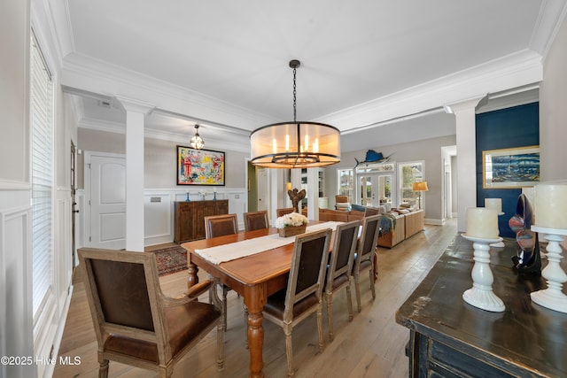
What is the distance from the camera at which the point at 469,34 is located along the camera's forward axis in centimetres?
190

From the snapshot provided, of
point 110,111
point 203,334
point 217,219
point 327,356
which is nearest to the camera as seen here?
point 203,334

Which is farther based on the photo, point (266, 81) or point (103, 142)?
point (103, 142)

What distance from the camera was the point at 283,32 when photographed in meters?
1.85

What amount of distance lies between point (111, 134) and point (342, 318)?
496cm

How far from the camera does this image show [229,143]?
18.7ft

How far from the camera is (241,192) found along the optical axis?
612 centimetres

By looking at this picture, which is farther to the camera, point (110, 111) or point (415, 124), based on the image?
point (415, 124)

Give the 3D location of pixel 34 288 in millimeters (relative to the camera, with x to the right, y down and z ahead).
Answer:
(-1636, 653, 1396)

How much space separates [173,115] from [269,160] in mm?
1682

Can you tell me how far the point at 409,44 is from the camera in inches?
79.6

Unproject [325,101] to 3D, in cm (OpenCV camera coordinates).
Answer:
(65, -135, 327)

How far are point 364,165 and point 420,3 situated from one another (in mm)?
6909

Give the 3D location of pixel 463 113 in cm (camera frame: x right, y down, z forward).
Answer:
(224, -93, 263)

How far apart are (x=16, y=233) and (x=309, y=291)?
64.2 inches

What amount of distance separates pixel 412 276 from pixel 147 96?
13.8 feet

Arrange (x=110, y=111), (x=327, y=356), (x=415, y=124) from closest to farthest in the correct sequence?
(x=327, y=356) < (x=110, y=111) < (x=415, y=124)

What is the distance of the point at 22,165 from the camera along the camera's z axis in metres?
1.05

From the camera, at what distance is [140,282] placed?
101cm

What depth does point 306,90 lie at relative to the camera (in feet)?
9.63

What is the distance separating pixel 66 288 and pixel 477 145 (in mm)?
5538

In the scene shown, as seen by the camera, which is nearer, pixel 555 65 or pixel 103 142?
pixel 555 65

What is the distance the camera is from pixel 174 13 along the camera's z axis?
1.66m
